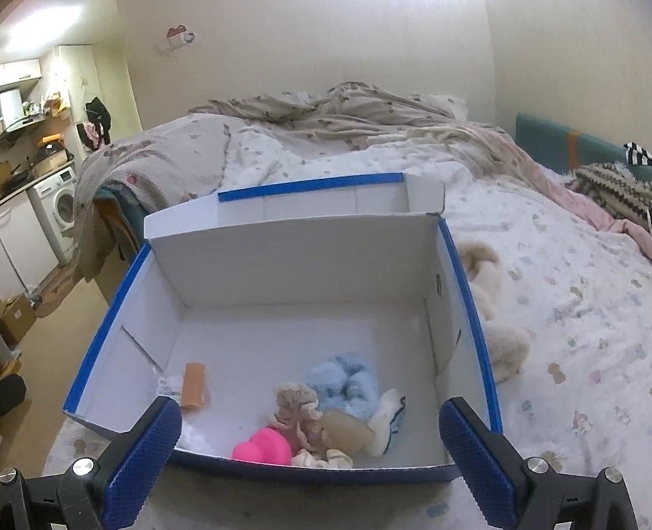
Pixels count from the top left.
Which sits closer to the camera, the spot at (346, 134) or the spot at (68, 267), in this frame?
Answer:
the spot at (346, 134)
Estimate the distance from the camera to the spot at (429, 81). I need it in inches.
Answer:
58.2 in
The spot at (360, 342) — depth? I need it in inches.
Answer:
13.3 in
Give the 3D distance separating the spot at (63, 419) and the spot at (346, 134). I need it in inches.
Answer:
67.1 in
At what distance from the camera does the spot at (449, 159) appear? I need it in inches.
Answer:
36.8 in
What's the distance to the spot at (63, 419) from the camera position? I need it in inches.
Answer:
30.7 in
